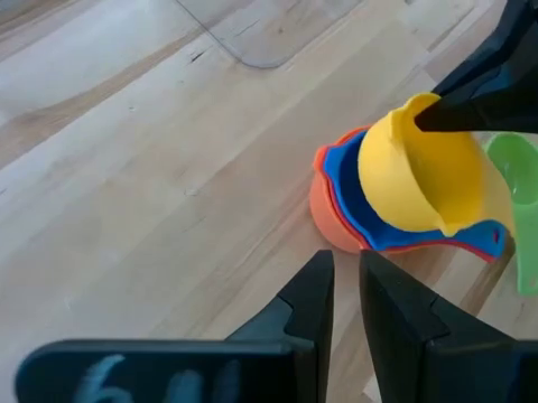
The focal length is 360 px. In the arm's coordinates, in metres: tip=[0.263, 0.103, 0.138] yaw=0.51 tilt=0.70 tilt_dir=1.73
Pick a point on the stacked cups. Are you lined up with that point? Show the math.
Stacked cups: at (343, 207)
Going straight down, the gripper lands at: (269, 295)
Offset right in the picture ≈ 0.031 m
Offset up in the picture ≈ 0.048 m
Picture right, in the arm's axes = (cos(yaw), sin(yaw)) = (cos(0.51), sin(0.51)) = (0.873, 0.488)
Picture up, in the arm's axes = (-sin(yaw), cos(yaw)) = (-0.488, 0.873)
Move = offset right * picture right + offset up * picture up = 0.031 * (0.873, 0.488) + 0.048 * (-0.488, 0.873) = (0.004, 0.057) m
New position = tip + move = (0.263, 0.103) + (0.004, 0.057) = (0.267, 0.160) m
Length of the move = sqrt(0.004^2 + 0.057^2) = 0.057 m
Lined up (within 0.02 m)? 0.057 >= 0.02, so no
